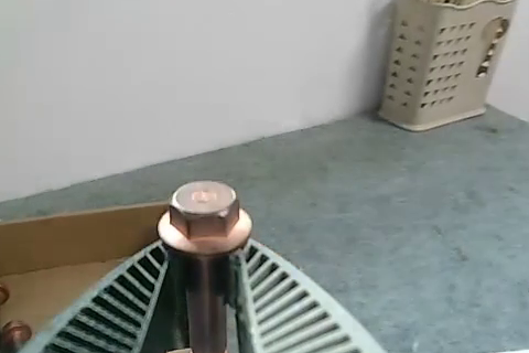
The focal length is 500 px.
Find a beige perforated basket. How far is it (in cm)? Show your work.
Location: (449, 45)
Edges: (437, 126), (456, 5)
Size in the image = √((456 − 437)² + (126 − 5)²) = 122 px
True size ≈ 15.6 cm
Distance = focal length × true size / size in the image = 500 × 15.6 / 122 = 63.9 cm
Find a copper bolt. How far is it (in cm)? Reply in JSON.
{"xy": [206, 318], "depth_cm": 12.1}
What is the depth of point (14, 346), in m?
0.322
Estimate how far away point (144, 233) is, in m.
0.410
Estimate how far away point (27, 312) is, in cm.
36.4
